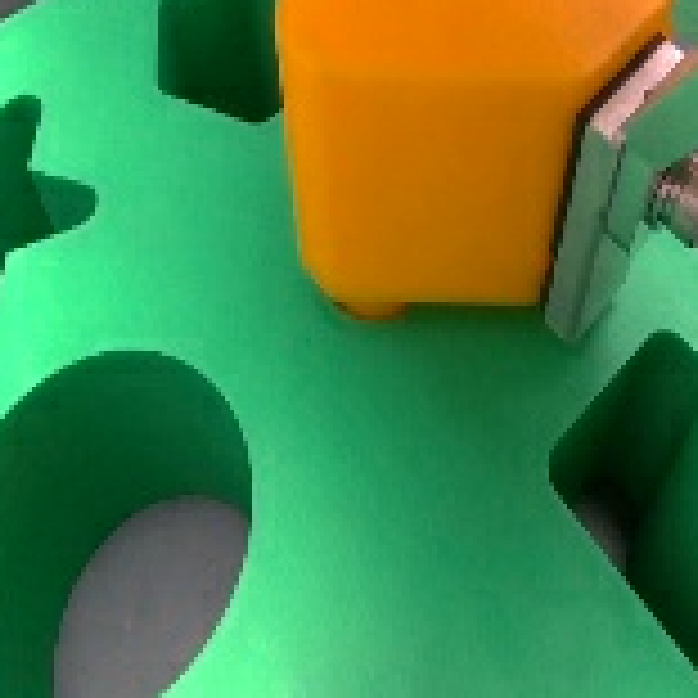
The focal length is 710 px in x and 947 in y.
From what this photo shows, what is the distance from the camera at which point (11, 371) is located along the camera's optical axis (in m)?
0.142

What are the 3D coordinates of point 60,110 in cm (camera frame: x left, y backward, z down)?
(6.9, -17.4, -4.3)

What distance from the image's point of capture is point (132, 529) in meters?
0.174

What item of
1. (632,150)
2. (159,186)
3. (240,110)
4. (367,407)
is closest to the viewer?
(632,150)

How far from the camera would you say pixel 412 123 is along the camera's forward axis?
0.348 feet

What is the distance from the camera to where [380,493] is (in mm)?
124

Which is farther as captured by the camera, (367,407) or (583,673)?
(367,407)

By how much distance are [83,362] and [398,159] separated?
2.93 inches

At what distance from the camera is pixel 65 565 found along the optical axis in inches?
6.46

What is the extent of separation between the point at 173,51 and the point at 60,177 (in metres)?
0.048

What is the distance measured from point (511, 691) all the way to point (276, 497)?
1.79 inches

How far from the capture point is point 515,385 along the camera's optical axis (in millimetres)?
134

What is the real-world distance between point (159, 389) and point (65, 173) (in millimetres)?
47

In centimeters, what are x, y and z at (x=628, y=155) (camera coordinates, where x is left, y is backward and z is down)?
(-4.1, -10.1, -2.2)

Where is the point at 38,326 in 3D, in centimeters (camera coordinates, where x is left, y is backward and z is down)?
(6.2, -14.6, -0.4)

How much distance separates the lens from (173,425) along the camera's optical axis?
0.521 ft

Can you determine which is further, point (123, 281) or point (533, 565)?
point (123, 281)

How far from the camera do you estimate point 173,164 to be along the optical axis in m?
0.164

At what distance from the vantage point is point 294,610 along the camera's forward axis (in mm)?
115

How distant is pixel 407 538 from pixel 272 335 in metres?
0.042

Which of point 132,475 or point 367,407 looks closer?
point 367,407

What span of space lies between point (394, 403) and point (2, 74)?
0.394 ft

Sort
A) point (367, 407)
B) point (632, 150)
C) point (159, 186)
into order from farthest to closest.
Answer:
point (159, 186)
point (367, 407)
point (632, 150)
